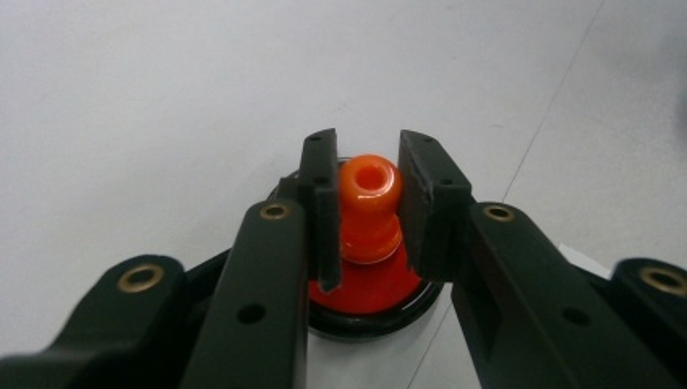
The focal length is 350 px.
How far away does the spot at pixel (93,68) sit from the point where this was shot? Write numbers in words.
One hundred seventy millimetres.

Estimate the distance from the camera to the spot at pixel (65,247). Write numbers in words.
One hundred twenty-two millimetres.

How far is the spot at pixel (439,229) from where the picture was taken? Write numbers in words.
Seventy-nine millimetres.

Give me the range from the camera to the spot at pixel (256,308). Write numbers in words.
Fifty-two millimetres.

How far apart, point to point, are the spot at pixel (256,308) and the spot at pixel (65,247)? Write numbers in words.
One hundred ten millimetres.

